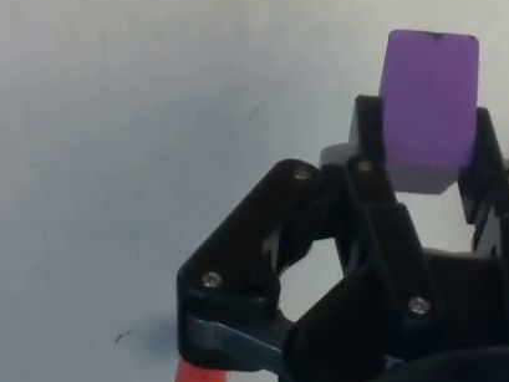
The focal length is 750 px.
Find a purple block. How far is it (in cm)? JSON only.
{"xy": [428, 81], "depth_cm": 21.0}
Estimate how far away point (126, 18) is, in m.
0.36
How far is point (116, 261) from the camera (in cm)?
44.1
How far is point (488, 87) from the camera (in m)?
0.39
